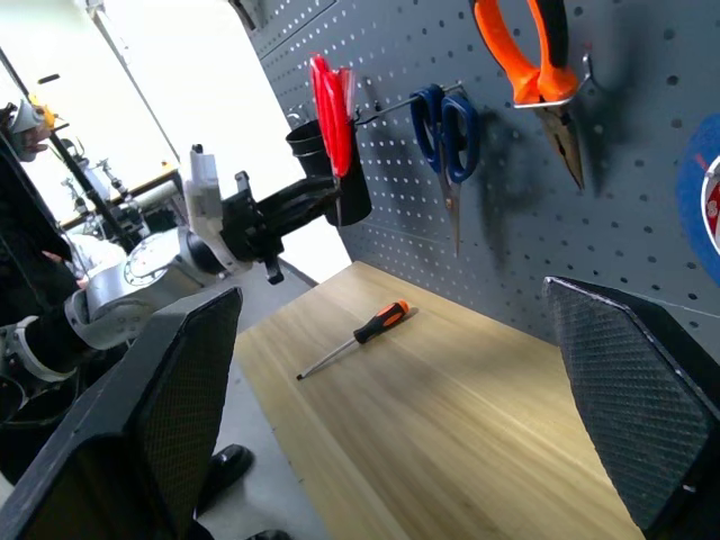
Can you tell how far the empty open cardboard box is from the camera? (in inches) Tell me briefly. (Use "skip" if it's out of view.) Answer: skip
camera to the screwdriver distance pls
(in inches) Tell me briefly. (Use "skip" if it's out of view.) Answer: Maybe 24.4 inches.
